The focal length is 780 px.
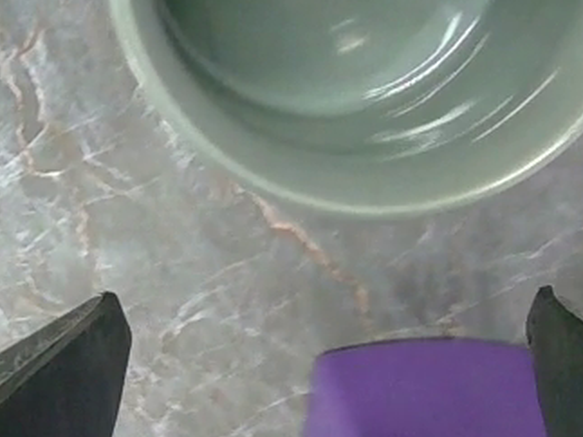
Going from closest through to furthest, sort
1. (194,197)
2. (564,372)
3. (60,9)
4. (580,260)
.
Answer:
1. (564,372)
2. (60,9)
3. (194,197)
4. (580,260)

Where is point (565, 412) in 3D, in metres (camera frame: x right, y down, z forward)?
(0.044, 0.031, 0.122)

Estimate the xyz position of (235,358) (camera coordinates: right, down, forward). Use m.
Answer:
(-0.018, 0.046, 0.256)

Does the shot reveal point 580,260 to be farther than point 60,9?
Yes

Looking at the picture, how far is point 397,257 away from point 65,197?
0.338 feet

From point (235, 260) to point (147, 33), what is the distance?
0.128 meters

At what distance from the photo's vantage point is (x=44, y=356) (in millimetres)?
110

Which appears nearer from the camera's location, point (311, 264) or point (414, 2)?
point (414, 2)

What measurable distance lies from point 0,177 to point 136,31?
0.120 meters

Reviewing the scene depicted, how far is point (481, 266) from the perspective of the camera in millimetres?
256

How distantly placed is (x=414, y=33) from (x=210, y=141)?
111 mm

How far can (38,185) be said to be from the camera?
224 millimetres

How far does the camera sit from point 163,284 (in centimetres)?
24.2

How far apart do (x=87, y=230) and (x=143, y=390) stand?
0.193 ft

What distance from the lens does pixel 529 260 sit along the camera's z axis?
0.847ft

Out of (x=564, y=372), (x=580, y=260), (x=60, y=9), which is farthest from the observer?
(x=580, y=260)

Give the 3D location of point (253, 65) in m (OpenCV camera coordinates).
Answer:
(-0.010, -0.043, 0.219)

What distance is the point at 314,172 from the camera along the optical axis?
143 millimetres

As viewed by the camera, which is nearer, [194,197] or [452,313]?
[194,197]

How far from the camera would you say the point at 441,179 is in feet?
0.471

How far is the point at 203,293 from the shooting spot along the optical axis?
24.5 centimetres

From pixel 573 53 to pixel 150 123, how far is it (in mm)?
119

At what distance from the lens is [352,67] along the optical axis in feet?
0.732
